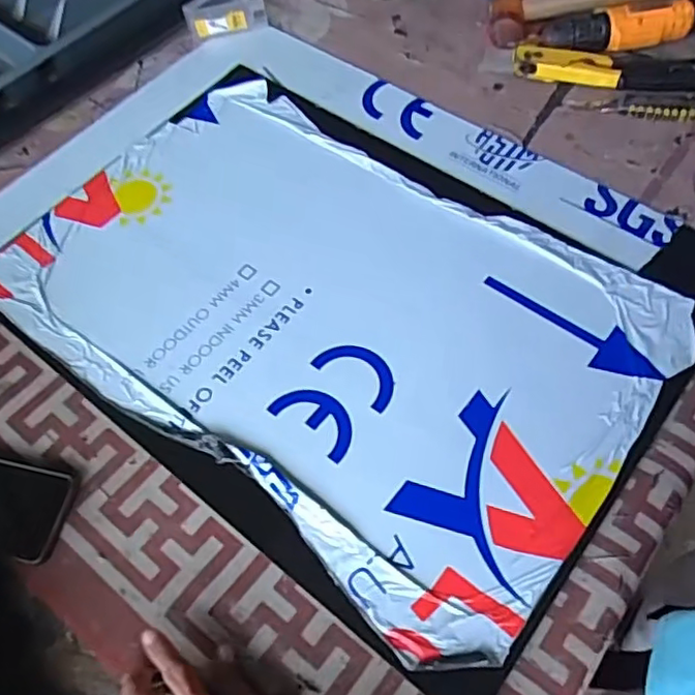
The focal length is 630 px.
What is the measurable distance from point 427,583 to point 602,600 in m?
0.142

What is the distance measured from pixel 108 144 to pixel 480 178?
0.467 metres

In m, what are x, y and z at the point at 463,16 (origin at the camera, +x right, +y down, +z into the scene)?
(0.165, -0.469, 0.888)

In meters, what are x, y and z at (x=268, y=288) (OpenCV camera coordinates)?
(-0.084, -0.064, 0.683)

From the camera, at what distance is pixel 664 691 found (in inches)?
16.85

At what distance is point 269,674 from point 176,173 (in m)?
0.565

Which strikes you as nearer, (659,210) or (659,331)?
(659,331)

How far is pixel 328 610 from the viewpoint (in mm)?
521

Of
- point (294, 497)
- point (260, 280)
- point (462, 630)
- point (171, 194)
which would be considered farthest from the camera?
point (171, 194)

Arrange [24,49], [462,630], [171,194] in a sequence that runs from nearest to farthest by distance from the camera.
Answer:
[462,630] < [171,194] < [24,49]

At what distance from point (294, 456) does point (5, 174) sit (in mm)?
547

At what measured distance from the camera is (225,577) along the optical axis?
1.776 ft

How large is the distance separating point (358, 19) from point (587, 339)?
1.927 ft

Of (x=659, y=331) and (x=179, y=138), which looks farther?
(x=179, y=138)

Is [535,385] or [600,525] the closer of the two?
[600,525]

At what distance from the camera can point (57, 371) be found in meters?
0.653

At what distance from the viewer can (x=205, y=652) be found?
51.4cm

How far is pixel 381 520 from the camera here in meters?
0.547

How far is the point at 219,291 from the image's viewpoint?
2.256 feet

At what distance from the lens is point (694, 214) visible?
682mm

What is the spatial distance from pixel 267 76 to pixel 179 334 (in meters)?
0.409

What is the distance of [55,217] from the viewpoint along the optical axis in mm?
757

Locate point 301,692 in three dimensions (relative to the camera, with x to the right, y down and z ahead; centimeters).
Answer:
(-3.5, 26.9, 49.4)
